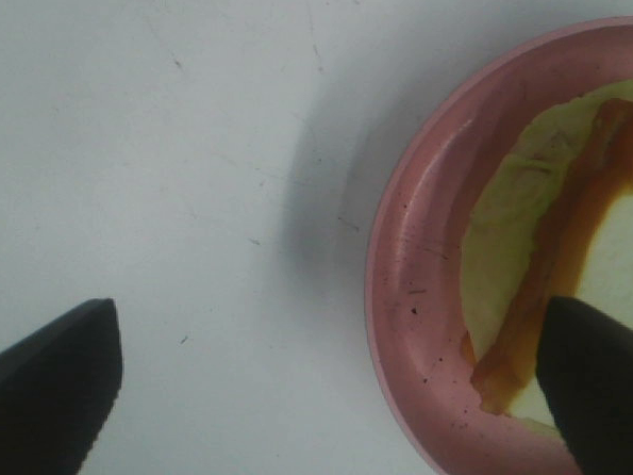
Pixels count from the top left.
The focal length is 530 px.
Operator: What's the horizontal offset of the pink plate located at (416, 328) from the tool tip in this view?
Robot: right 4.0 cm
